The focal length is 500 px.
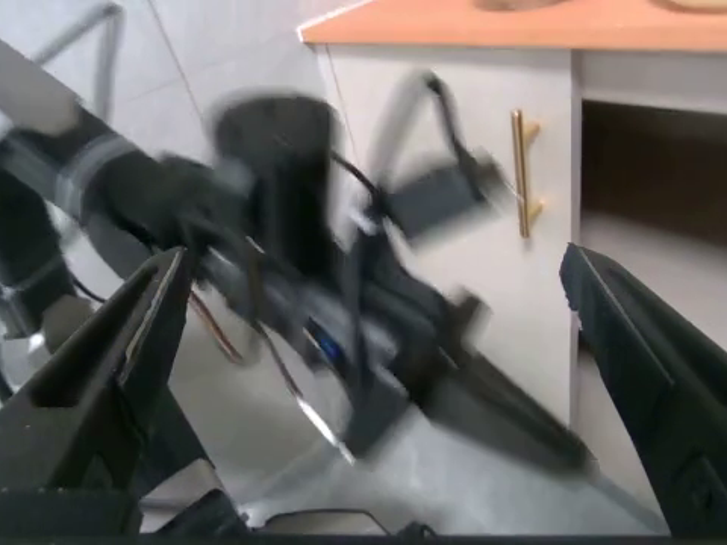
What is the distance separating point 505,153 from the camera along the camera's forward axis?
22.23 inches

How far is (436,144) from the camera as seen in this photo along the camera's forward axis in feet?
2.170

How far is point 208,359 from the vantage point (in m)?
0.978

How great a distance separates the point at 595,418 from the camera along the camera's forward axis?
74.2 centimetres

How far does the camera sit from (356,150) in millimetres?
837

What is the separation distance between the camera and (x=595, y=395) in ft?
2.389

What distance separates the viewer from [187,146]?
2.546 feet

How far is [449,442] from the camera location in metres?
0.992
